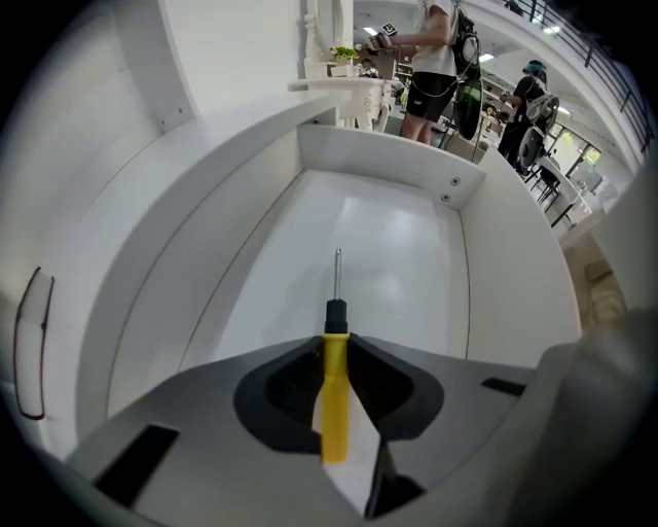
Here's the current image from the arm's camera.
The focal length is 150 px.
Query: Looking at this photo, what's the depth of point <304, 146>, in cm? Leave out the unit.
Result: 21.3
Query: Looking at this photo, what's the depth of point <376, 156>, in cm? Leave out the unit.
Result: 19.6
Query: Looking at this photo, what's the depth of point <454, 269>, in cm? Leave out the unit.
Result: 16.4
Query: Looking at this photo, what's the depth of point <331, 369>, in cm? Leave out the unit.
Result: 9.5
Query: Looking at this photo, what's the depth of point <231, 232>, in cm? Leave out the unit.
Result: 15.2
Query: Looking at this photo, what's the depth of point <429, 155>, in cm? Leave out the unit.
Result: 16.7
